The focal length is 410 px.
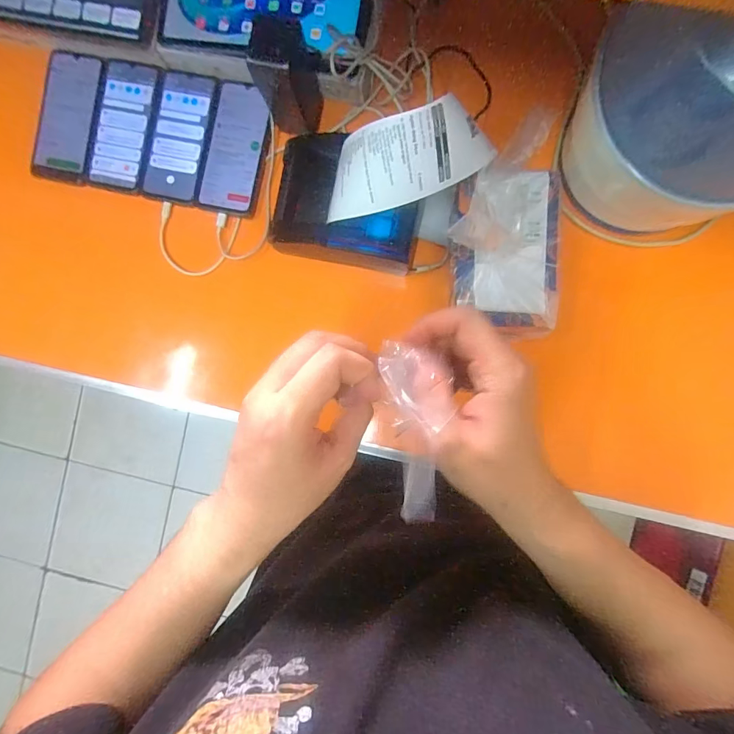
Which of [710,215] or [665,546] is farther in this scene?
[665,546]

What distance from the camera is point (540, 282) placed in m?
0.452

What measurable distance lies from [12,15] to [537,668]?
797mm

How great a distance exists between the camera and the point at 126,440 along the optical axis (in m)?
1.447

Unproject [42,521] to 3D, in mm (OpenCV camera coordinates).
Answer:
(-1110, 529, 1411)

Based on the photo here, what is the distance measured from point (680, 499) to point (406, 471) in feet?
1.932

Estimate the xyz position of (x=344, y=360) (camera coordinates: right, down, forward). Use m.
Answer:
(-0.012, -0.003, 0.216)

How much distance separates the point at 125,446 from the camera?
1442 mm

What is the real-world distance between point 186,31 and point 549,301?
50.9cm

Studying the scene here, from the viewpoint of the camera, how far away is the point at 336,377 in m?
0.215

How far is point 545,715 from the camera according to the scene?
0.650 feet

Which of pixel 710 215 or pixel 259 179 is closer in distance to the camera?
pixel 710 215

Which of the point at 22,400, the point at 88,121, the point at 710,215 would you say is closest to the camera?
the point at 710,215

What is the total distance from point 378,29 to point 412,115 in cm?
18.7

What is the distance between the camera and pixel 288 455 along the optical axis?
218mm

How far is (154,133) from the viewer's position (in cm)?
51.8

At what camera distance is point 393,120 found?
36.4 cm

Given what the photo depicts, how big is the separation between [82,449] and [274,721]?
1540 millimetres

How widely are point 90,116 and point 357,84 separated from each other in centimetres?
33.9

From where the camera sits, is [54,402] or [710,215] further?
[54,402]

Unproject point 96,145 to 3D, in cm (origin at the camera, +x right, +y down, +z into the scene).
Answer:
(-34.0, -27.9, 51.9)

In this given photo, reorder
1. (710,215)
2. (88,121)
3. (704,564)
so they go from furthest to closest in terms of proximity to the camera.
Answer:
(704,564) → (88,121) → (710,215)

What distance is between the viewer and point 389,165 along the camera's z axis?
385mm
